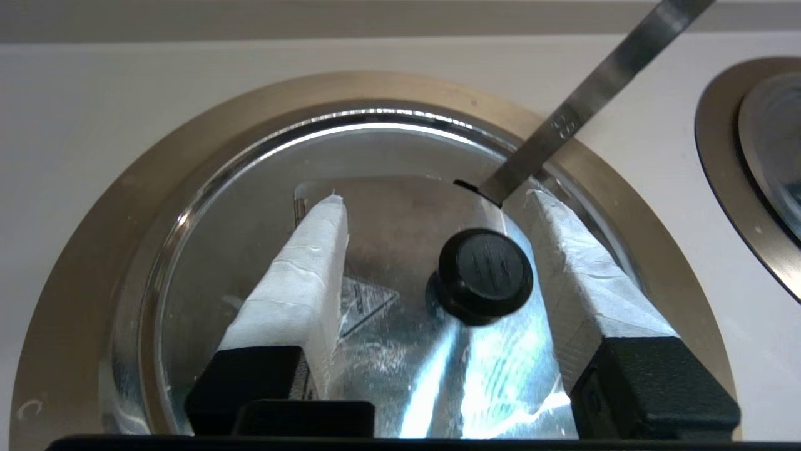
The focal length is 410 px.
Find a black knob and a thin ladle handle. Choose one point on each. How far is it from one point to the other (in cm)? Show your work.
Black knob: at (485, 274), depth ~ 17.7 cm
Thin ladle handle: at (582, 103), depth ~ 18.6 cm
Offset across the image ~ 9.0 cm
Depth offset = 18.6 - 17.7 = 0.9 cm
Straight-line distance = sqrt(offset across the image**2 + depth offset**2) = sqrt(9.0**2 + 0.9**2) = 9.0 cm
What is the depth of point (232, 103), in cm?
23.7
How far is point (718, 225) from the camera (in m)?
0.250
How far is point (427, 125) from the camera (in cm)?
25.0
